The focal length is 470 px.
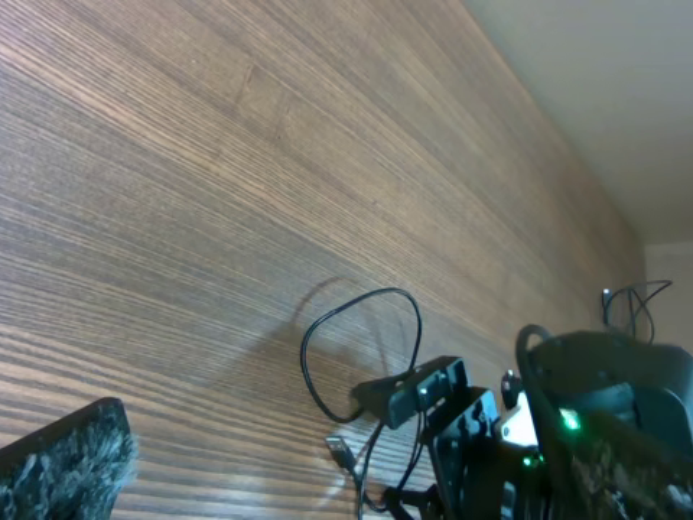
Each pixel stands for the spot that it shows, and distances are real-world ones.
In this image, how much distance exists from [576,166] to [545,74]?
0.185m

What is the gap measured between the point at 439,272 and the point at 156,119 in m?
0.290

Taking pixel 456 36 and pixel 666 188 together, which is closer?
pixel 456 36

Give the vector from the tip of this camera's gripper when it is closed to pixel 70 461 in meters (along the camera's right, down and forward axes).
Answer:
(-0.047, -0.001, -0.017)

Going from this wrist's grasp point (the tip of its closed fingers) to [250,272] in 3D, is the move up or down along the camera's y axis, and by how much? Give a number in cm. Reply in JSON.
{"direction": "up", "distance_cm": 2.6}

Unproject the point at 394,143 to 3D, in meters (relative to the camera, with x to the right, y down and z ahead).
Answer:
(0.046, -0.109, 0.441)

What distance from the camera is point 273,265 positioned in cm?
32.9

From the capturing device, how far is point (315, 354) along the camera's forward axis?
0.344 metres

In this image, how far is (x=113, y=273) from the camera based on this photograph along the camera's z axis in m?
0.257

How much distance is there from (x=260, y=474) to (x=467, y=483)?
130 millimetres

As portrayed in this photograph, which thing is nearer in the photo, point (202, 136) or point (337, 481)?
point (202, 136)

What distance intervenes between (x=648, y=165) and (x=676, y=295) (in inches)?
12.83

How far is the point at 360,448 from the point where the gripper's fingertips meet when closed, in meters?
0.290

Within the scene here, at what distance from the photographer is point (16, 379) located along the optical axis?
0.727 feet

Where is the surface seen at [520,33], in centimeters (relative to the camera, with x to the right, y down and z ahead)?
(23.0, -29.8, 60.9)

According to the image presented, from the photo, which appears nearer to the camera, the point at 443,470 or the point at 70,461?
the point at 70,461

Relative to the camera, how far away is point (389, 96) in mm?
443

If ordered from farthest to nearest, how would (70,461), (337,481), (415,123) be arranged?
1. (415,123)
2. (337,481)
3. (70,461)

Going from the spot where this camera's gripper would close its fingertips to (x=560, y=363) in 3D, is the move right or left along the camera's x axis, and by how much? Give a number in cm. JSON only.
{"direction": "right", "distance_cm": 9.9}

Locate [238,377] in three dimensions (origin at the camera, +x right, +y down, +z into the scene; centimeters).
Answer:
(-6.8, 7.5, 30.0)

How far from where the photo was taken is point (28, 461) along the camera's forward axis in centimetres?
6.8

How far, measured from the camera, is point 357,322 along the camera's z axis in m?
0.377

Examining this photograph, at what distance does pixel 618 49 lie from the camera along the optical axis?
0.597 m

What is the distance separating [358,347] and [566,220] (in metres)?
0.486

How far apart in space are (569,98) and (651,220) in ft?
1.305

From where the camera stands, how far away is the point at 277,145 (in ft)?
1.133

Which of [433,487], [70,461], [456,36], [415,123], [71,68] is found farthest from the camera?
[456,36]
